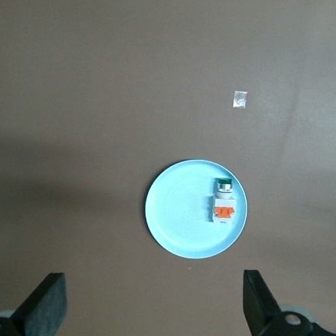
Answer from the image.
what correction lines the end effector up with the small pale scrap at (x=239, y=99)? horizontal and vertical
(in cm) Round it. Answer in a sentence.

Translate 12cm right and 14cm up.

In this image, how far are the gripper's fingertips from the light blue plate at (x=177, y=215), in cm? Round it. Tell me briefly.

Around 40cm to the light blue plate at (x=177, y=215).

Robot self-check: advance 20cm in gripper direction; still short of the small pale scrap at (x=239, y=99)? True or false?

True

